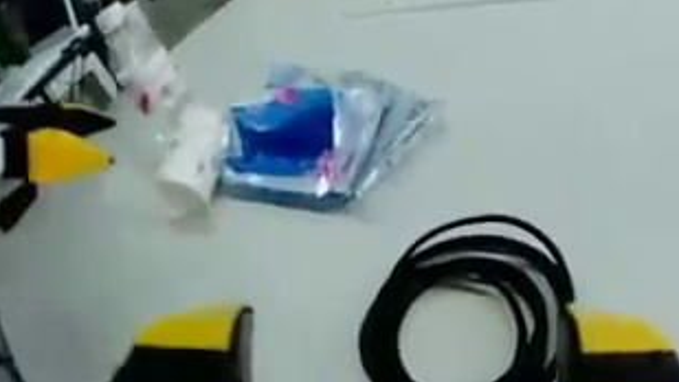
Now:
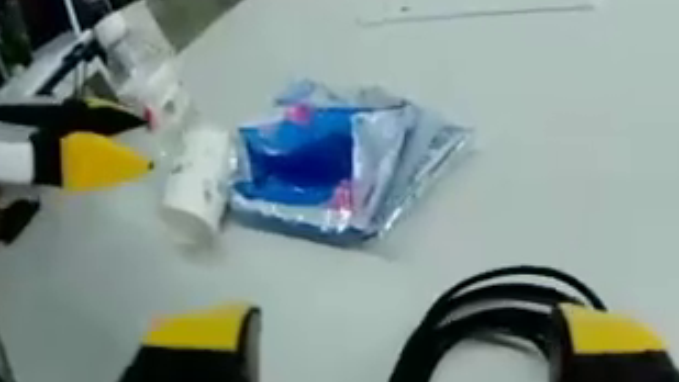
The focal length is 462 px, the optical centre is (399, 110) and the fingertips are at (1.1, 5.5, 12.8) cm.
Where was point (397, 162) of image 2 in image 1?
[375, 135]
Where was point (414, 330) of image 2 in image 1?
[385, 280]
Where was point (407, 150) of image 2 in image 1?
[384, 124]
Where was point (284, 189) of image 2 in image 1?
[271, 162]
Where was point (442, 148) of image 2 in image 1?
[415, 119]
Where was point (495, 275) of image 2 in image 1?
[460, 225]
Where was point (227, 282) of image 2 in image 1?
[217, 250]
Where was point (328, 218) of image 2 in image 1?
[311, 185]
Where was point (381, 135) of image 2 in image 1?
[360, 109]
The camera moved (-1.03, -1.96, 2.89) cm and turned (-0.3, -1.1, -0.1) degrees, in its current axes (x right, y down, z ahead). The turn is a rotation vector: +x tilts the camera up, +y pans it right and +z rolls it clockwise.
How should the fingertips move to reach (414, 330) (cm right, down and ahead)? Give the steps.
In image 1: (385, 280)
Lens distortion: too large to triangulate
Estimated depth ≈ 22.4 cm
Right of the camera ≈ 0.8 cm
Down from the camera ≈ 11.6 cm
From the fingertips = (right, down, depth) - fingertips = (0.8, 11.6, 22.4) - (1.1, 5.5, 12.8) = (-0.3, 6.1, 9.6) cm
Between the fingers? no
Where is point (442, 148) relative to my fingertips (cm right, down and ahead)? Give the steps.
In image 1: (415, 119)
Lens distortion: small
Corrected for the turn = (415, 119) rotated by (0.3, 1.1, 0.1) degrees = (424, 117)
Disparity in y = 117 - 148 = -31 px
Pixels from centre = 117 - 110 = 7 px
Depth = (focal length × move down - pixels from centre × move ahead) / disparity = (462 × (-1.96) - 7 × 2.89) / (-31) = (-905.52 - 20.23) / (-31) = -925.75 / (-31) = 29.9 cm
Right of the camera = (x - centre x) × depth / focal length = (442 - 399) × 29.9 / 462 = 2.8 cm
Down from the camera = (y - centre y) × depth / focal length = (148 - 110) × 29.9 / 462 = 2.5 cm
From the fingertips = (right, down, depth) - fingertips = (2.8, 2.5, 29.9) - (1.1, 5.5, 12.8) = (1.7, -3.0, 17.1) cm
Between the fingers? no
